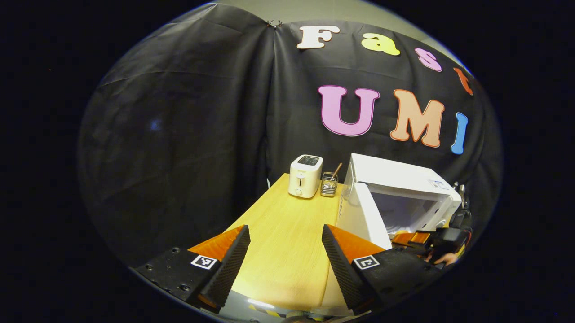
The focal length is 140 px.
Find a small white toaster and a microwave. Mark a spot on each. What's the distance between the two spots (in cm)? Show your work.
Small white toaster: at (305, 175), depth ≈ 56.4 cm
Microwave: at (404, 188), depth ≈ 26.7 cm
Gap in the image plane ≈ 22.2 cm
Depth gap = 56.4 − 26.7 = 29.7 cm
Total distance = √(gap in the image plane² + depth gap²) = √(22.2² + 29.7²) = 37.1 cm
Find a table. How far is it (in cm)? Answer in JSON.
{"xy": [287, 251], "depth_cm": 33.8}
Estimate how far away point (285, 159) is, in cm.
85.6
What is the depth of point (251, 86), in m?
0.659
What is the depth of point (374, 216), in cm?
19.0
